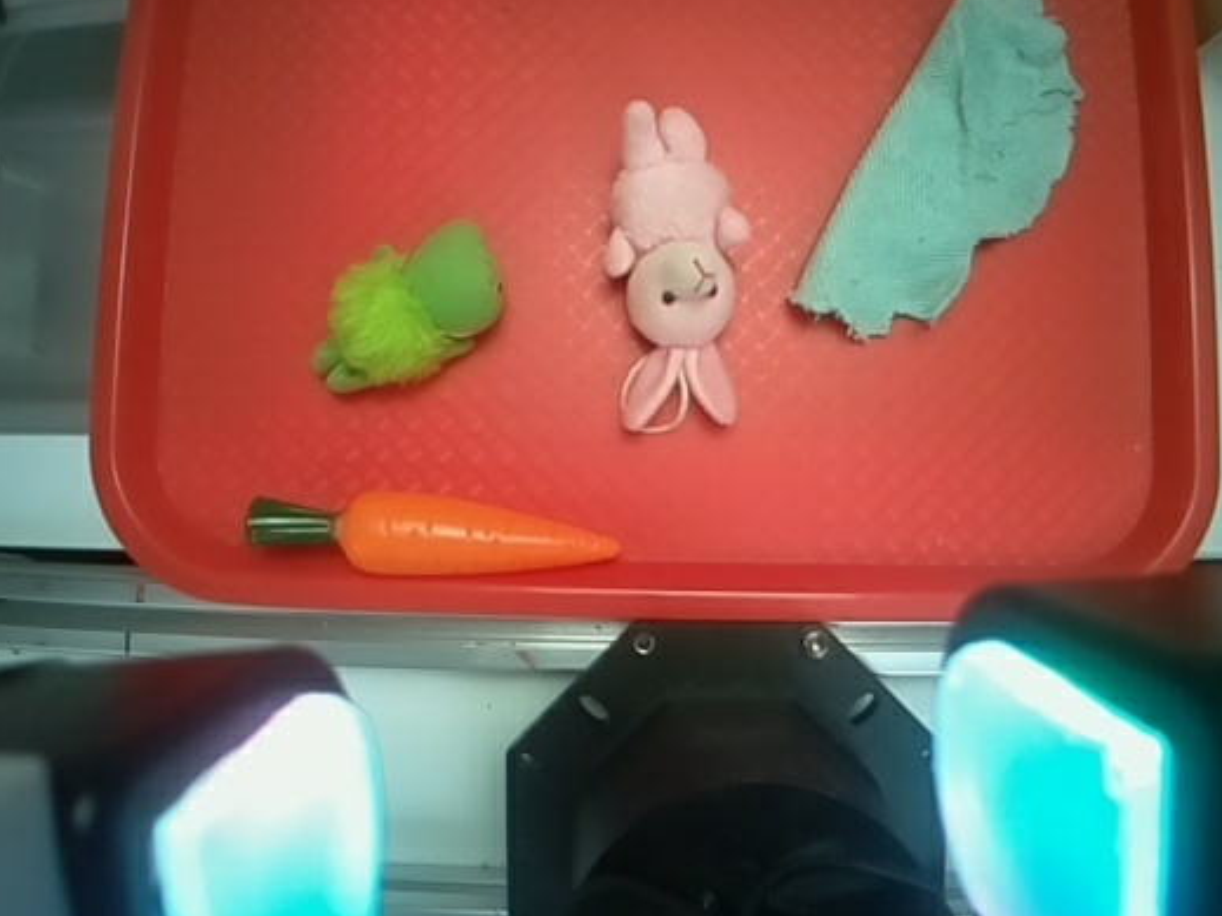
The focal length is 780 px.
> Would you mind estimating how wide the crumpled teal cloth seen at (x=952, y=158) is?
6.8 cm.
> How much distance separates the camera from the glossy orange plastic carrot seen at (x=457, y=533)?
25.6 cm.
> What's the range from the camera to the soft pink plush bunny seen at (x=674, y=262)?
25.1 cm.
